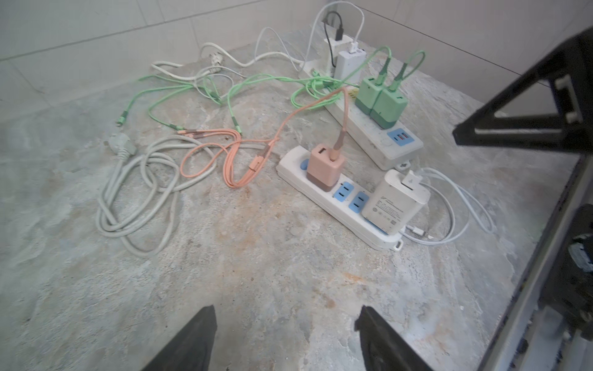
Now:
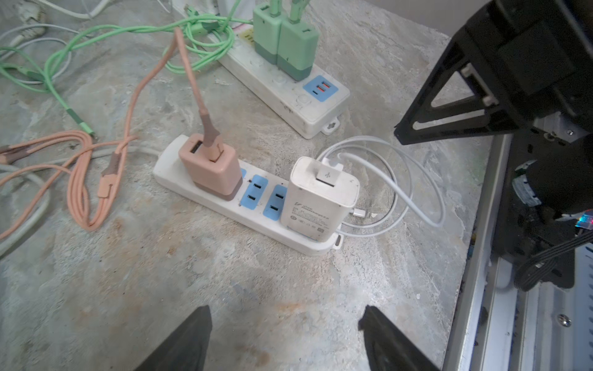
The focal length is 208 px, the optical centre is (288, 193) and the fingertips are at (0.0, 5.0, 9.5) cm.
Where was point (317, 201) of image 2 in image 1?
[399, 197]
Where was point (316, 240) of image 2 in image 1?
[385, 233]
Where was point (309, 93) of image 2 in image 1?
[391, 138]
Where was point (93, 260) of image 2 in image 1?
[230, 206]
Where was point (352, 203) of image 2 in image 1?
[425, 202]
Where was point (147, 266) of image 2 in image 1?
[261, 220]
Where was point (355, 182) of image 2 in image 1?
[427, 192]
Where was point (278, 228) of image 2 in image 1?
[357, 218]
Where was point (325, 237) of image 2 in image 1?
[395, 231]
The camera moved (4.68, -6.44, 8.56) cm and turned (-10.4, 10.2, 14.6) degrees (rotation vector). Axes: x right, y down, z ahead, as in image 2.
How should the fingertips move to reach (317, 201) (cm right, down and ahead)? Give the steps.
Same point in image 1: (399, 197)
Lens distortion: small
Without the rotation = (399, 197) rotated by (10.4, -10.2, -14.6) degrees = (350, 138)
Parallax in y = 138 - 201 = -63 px
Pixels from centre = 138 - 193 = -55 px
Depth = (focal length × move down - pixels from centre × move ahead) / parallax = (208 × (-6.44) - (-55) × 8.56) / (-63) = (-1339.52 - (-470.8)) / (-63) = -868.72 / (-63) = 13.8 cm
Right of the camera = (x - centre x) × depth / focal length = (317 - 288) × 13.8 / 208 = 1.9 cm
Down from the camera = (y - centre y) × depth / focal length = (201 - 193) × 13.8 / 208 = 0.5 cm
From the fingertips = (right, down, depth) - fingertips = (1.9, 0.5, 13.8) - (0.0, 5.0, 9.5) = (1.9, -4.5, 4.3) cm
If I closed now, would that point be between the fingertips? no
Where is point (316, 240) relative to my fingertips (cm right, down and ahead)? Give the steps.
Same point in image 1: (385, 233)
Lens distortion: small
Without the rotation = (385, 233) rotated by (10.4, -10.2, -14.6) degrees = (344, 174)
Parallax in y = 174 - 240 = -66 px
Pixels from centre = 174 - 193 = -19 px
Depth = (focal length × move down - pixels from centre × move ahead) / parallax = (208 × (-6.44) - (-19) × 8.56) / (-66) = (-1339.52 - (-162.64)) / (-66) = -1176.88 / (-66) = 17.8 cm
Right of the camera ≈ 2.4 cm
Down from the camera ≈ 3.8 cm
From the fingertips = (right, down, depth) - fingertips = (2.4, 3.8, 17.8) - (0.0, 5.0, 9.5) = (2.4, -1.2, 8.3) cm
If I closed now, would that point be between the fingertips? no
